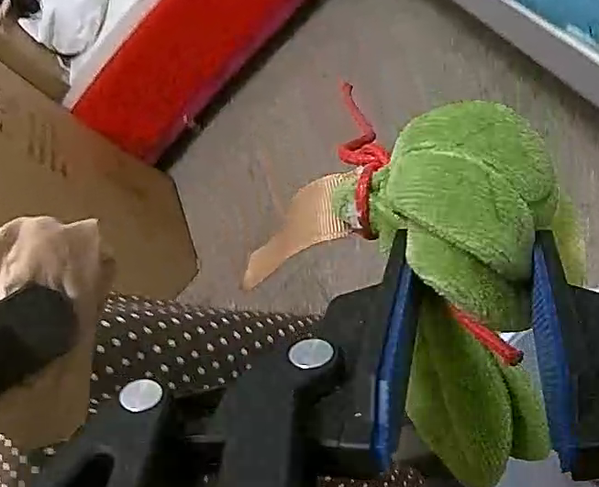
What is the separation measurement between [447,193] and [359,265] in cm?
96.0

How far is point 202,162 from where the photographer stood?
1510mm

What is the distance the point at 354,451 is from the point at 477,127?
0.07 meters

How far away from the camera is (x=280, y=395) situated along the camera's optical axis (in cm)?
7.8

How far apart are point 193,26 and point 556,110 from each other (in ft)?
2.91

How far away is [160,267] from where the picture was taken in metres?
1.28

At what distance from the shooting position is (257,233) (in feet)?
4.17

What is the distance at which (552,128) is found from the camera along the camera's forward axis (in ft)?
2.84

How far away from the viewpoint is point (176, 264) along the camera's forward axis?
1.32 m

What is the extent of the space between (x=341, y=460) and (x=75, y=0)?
153.2 centimetres

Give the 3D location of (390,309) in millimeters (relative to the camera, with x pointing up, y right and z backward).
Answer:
(-11, 14, -91)

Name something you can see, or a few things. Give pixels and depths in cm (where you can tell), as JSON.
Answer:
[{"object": "cardboard box", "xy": [5, 157], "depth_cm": 101.8}, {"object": "tan ribbon", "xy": [298, 230]}]

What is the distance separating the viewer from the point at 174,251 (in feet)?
4.39

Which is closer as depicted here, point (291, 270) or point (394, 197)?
point (394, 197)

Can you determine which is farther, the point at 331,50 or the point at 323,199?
the point at 331,50

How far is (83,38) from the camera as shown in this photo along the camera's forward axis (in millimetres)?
1356

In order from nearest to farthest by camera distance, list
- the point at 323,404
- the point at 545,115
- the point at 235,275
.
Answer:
the point at 323,404 < the point at 545,115 < the point at 235,275

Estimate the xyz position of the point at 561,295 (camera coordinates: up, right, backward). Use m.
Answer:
(-0.010, 0.043, -0.088)
